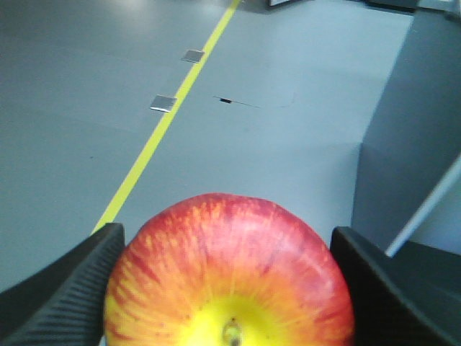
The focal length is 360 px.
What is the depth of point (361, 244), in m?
0.118
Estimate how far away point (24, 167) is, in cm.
166.6
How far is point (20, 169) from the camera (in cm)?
165.8
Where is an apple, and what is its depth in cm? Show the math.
Location: (225, 269)
Opposite edges: (113, 269), (339, 269)
Size in pixels = 339 − 113 = 226 px
Actual size ≈ 6.8 cm
Distance from the camera = focal length × actual size ÷ size in pixels = 360 × 6.8 ÷ 226 = 10.8 cm
